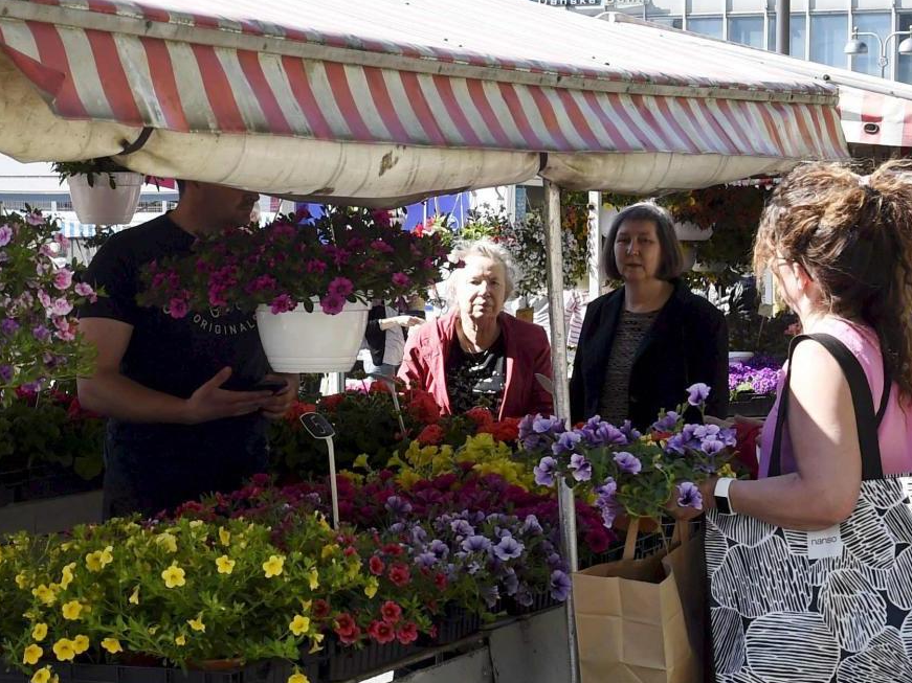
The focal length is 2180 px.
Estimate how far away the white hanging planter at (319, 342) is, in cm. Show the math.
Opposite edges: (258, 329), (367, 323)
Real span ≈ 26.7 cm
Span in the image = √((367 - 258)² + (329 - 323)²) = 109 px
Depth = focal length · real span / span in the image = 2180 · 26.7 / 109 = 534.0 cm
